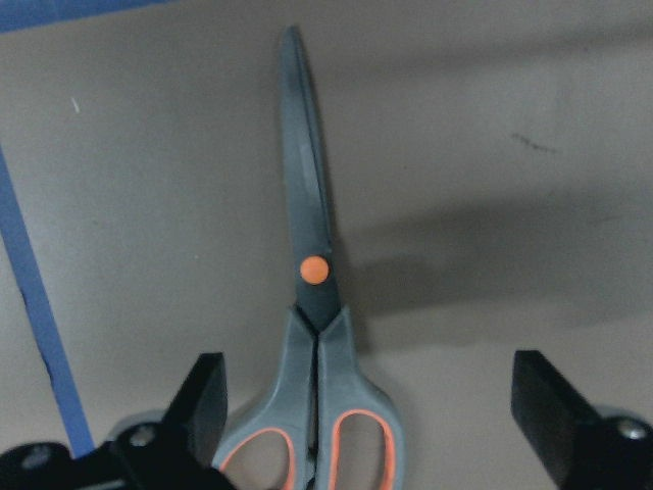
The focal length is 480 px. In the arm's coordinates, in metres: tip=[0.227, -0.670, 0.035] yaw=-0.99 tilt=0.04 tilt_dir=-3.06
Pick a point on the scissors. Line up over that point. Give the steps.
Scissors: pixel (315, 307)
Where the gripper would land: (367, 333)
Offset right in the picture ≈ -0.018 m
Offset up in the picture ≈ 0.013 m
Picture right, in the arm's axes = (cos(yaw), sin(yaw)) = (cos(-0.99), sin(-0.99)) = (0.549, -0.836)
Picture up, in the arm's axes = (-sin(yaw), cos(yaw)) = (0.836, 0.549)
Move = offset right * picture right + offset up * picture up = -0.018 * (0.549, -0.836) + 0.013 * (0.836, 0.549) = (0.001, 0.022) m
Target = tip + move = (0.227, -0.670) + (0.001, 0.022) = (0.228, -0.648) m
Distance to move = sqrt(0.001^2 + 0.022^2) = 0.022 m
Already lined up (within 0.02 m)? 0.022 >= 0.02, so no
